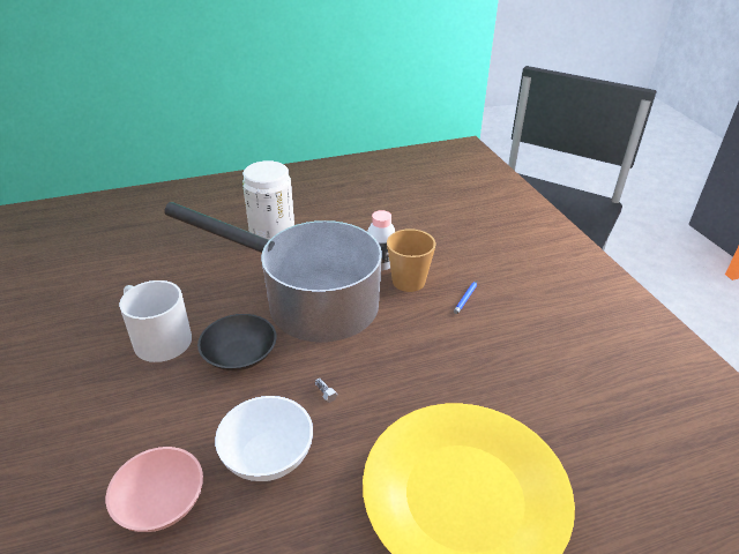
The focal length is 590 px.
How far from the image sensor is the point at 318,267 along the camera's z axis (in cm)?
95.5

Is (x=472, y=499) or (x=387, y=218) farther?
(x=387, y=218)

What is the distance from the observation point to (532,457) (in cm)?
67.3

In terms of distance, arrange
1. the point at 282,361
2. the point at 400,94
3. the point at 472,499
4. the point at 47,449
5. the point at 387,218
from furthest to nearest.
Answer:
the point at 400,94 → the point at 387,218 → the point at 282,361 → the point at 47,449 → the point at 472,499

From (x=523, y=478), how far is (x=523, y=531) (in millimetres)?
63

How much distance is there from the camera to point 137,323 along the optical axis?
2.495ft

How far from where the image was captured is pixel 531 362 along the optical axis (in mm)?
808

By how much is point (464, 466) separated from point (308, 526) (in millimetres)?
186

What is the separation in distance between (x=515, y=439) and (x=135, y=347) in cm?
50.6

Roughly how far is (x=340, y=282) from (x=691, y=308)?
189.5 cm

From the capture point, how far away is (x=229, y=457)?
0.665 meters

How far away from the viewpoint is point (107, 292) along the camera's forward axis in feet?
3.010

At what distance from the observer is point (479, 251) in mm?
1013

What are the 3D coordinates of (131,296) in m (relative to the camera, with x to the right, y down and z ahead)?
(-0.322, 0.026, 0.802)

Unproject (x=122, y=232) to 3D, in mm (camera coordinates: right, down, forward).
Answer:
(-435, -78, 1047)

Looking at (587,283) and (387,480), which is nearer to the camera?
(387,480)

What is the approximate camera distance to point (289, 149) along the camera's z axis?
1240 millimetres
